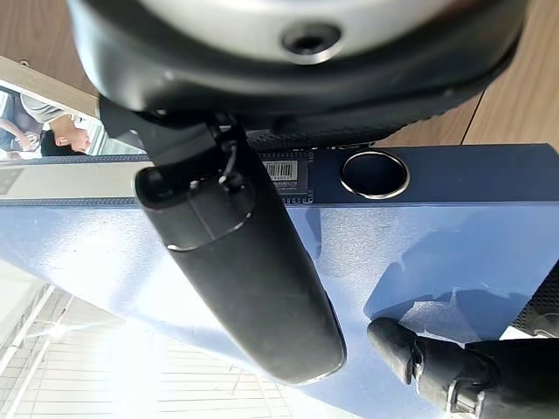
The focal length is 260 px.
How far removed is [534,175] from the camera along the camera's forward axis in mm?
100

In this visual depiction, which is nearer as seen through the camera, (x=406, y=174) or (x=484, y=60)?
(x=484, y=60)

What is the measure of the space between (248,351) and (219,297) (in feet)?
0.079

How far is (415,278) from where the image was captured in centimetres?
13.2

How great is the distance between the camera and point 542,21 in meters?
0.393

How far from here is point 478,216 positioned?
10.1 cm

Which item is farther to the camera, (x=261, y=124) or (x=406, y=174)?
(x=406, y=174)

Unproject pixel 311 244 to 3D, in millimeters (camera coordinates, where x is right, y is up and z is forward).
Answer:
(15, -13, 120)

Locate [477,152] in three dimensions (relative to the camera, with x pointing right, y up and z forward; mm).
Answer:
(83, 27, 110)

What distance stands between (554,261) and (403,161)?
0.076m

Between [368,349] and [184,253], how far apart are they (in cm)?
16.0

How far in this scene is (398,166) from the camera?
0.109 meters

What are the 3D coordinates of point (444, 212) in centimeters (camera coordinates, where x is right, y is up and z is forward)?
(6.4, 0.2, 10.2)

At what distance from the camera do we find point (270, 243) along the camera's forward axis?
0.223 feet

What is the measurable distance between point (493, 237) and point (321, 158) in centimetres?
7.8

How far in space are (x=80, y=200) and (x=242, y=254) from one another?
0.374 feet

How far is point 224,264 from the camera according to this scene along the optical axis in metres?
0.067

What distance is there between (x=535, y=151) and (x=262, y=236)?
12.0cm

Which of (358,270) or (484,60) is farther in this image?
(358,270)

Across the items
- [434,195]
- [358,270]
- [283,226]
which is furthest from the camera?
[358,270]

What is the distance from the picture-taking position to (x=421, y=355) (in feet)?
0.456

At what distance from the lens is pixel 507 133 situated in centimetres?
40.4

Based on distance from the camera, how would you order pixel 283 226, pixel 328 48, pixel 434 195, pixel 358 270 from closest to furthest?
pixel 328 48 < pixel 283 226 < pixel 434 195 < pixel 358 270
